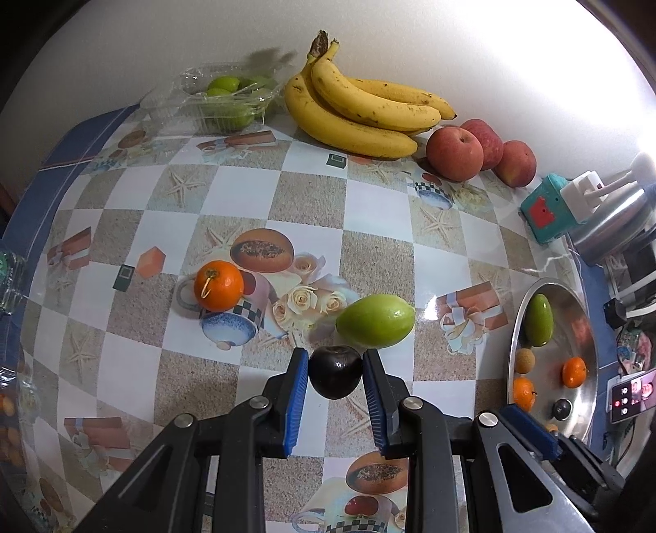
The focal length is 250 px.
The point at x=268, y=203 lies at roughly 21.6 cm from the camera.
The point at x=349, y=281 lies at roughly 20.5 cm from the camera.
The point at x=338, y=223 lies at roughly 22.0 cm from the camera.
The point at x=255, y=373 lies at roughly 16.8 cm from the camera.
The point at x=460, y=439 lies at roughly 6.5 cm from the camera.
